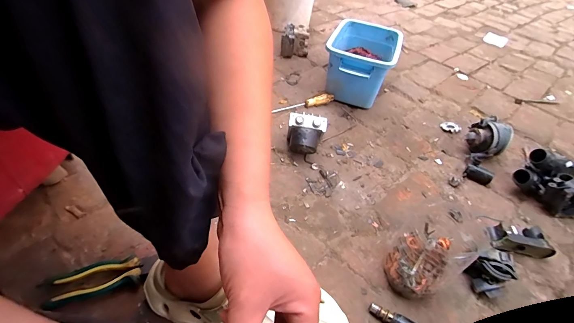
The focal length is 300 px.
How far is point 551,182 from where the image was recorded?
656 millimetres

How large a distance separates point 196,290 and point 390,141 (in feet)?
2.090

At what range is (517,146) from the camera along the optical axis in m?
0.835

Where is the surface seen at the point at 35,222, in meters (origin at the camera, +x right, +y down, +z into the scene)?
(-0.436, 0.106, 0.520)

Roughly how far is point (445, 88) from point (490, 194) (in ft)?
1.655

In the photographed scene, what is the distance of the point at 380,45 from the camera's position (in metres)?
0.984

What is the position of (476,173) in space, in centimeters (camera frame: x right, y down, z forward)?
(44.7, 2.8, 70.9)

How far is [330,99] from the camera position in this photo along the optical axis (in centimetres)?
89.9

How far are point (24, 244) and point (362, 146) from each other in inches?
28.12

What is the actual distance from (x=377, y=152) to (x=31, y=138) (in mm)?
698

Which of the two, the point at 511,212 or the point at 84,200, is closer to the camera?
the point at 84,200

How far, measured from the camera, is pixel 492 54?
53.18 inches

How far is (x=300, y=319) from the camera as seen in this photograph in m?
0.205

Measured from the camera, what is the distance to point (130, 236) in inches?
20.77

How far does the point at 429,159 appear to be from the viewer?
0.768 m

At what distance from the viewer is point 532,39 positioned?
1561 mm

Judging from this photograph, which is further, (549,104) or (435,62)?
(435,62)

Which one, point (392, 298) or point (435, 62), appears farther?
point (435, 62)

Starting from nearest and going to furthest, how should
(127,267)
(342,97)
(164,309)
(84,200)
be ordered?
(164,309) → (127,267) → (84,200) → (342,97)

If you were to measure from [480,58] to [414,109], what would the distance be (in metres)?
0.627

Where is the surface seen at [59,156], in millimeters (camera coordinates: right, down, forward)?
(-411, -10, 542)

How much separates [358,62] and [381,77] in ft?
0.255

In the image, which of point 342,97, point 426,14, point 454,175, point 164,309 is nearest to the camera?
point 164,309
